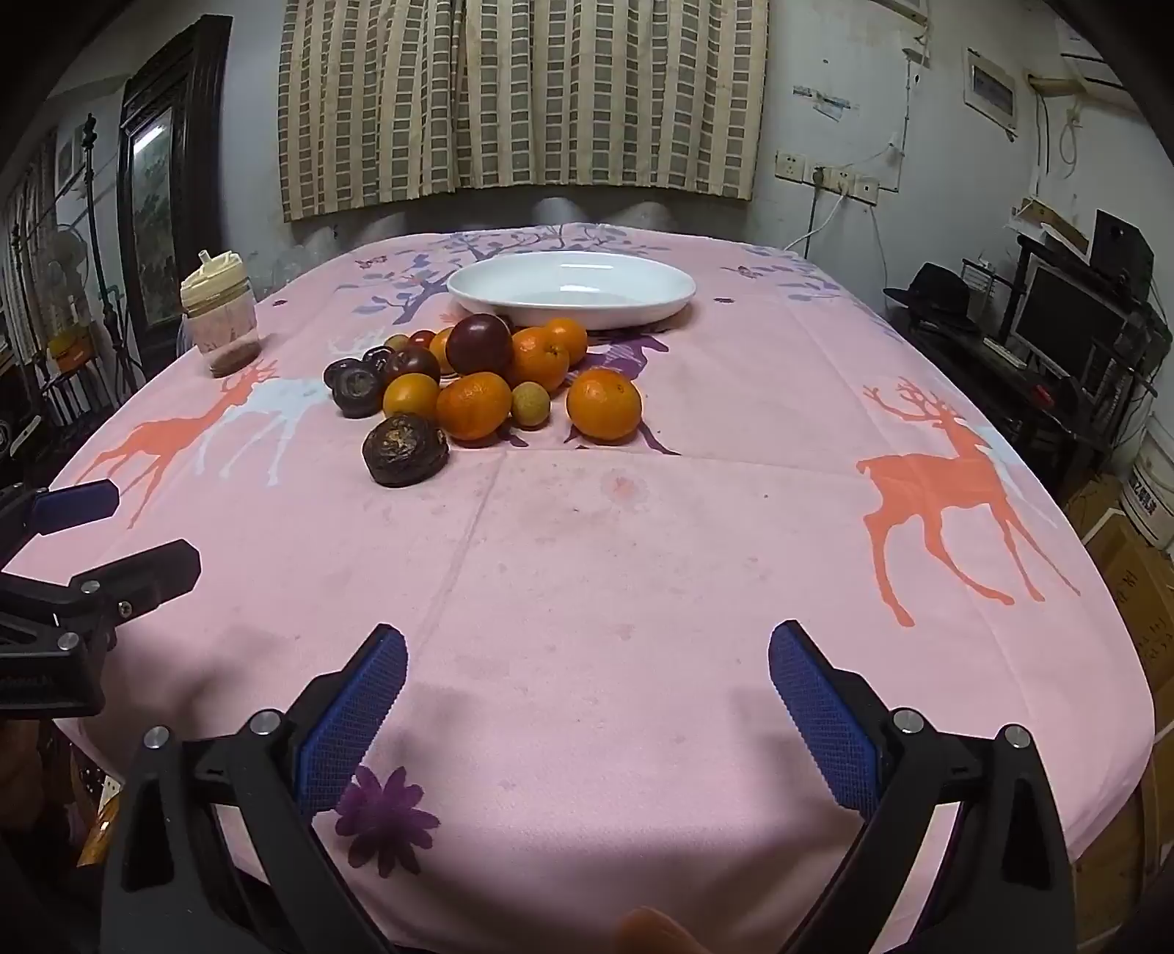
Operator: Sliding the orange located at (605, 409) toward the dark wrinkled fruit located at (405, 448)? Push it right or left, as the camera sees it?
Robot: left
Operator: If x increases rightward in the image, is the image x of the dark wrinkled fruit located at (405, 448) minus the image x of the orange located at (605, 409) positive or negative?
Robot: negative
